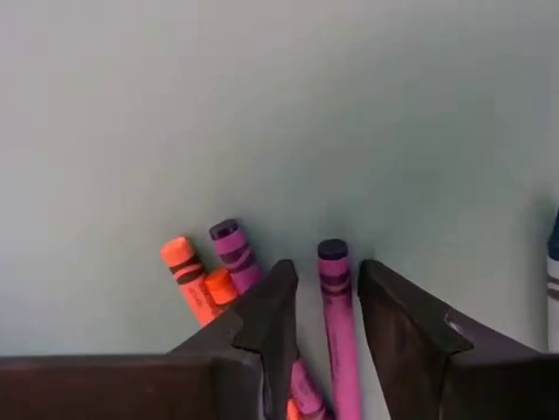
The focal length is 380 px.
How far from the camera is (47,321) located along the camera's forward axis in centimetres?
11.9

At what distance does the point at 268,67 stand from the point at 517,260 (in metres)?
0.074

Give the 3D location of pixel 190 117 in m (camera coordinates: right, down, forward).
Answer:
(-0.021, -0.022, 0.090)

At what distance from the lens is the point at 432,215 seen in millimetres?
88

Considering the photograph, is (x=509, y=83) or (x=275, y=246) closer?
(x=509, y=83)

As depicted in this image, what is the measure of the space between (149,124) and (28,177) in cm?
3.9

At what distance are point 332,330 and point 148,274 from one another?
0.053 meters

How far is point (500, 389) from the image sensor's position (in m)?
0.044

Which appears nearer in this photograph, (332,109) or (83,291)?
(332,109)

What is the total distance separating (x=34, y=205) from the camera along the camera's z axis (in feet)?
0.346

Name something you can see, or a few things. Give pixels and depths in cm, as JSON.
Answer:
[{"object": "orange crayon", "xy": [188, 280], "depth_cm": 9.9}, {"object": "purple crayon", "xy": [335, 315], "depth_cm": 9.7}]

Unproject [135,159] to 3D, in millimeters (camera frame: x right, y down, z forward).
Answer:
(-36, -13, 96)

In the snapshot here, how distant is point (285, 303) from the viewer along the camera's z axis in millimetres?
80

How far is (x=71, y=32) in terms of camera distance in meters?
0.088

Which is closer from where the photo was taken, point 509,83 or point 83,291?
point 509,83

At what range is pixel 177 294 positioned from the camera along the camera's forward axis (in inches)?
4.22

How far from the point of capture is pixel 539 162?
0.080 meters

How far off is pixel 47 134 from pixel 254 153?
54 mm
